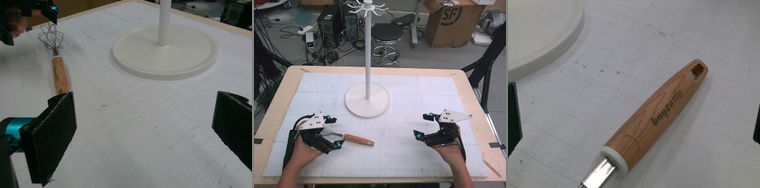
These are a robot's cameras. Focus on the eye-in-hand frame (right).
Point x=520, y=146 has a depth from the camera of 16.2 cm.
When point x=674, y=93 and point x=546, y=24 are compared by distance to the camera, the closer is point x=674, y=93.
Relative to the camera, point x=645, y=186 sits at a depth of 15.7 cm.
The z-distance from the camera to the handle at x=656, y=114 is 16.6 cm.
The nearer to the camera, of point x=612, y=8 and point x=713, y=181, is point x=713, y=181.
Point x=719, y=54 sits 24.6 cm from the camera.
Straight-line distance, the handle at x=656, y=114 to point x=520, y=146: 9.4 cm.
